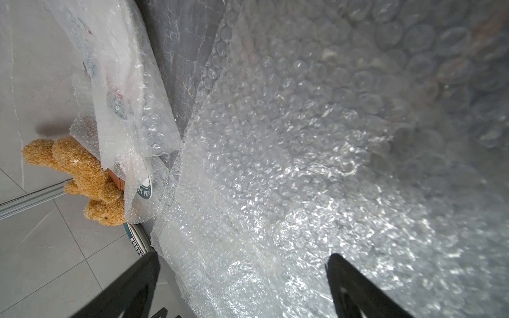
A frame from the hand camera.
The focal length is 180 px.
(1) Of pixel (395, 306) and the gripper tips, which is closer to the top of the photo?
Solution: the gripper tips
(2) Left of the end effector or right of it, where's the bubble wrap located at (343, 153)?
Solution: right
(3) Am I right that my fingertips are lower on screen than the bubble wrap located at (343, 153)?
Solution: yes
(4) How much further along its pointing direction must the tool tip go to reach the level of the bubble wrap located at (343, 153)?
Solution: ~3.9 cm
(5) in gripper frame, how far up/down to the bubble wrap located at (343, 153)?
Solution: 4.2 cm up
